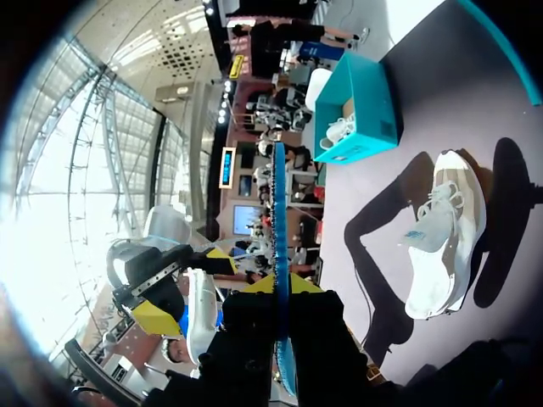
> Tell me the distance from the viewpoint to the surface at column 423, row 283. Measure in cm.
About 20 cm.
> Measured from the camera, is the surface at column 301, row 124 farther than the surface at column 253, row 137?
No
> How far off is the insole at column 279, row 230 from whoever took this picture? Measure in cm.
Maybe 8 cm.
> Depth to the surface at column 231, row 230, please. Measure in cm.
Roughly 679 cm.
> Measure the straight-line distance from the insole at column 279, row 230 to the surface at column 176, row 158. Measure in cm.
659 cm or so.
